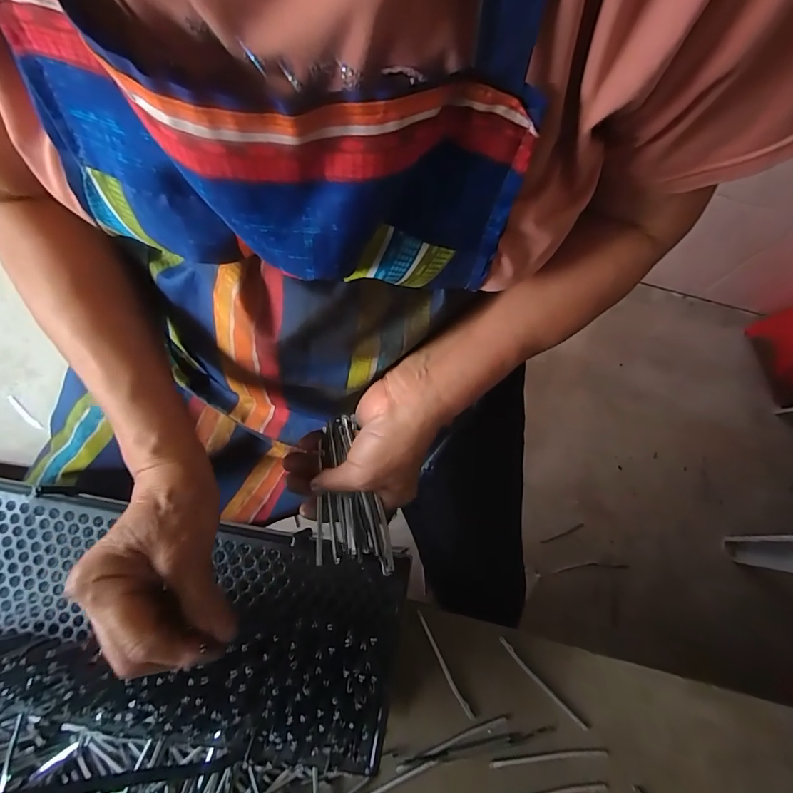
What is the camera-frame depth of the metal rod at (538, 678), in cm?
40.0
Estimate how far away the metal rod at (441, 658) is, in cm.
40.2
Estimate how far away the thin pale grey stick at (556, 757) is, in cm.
38.4
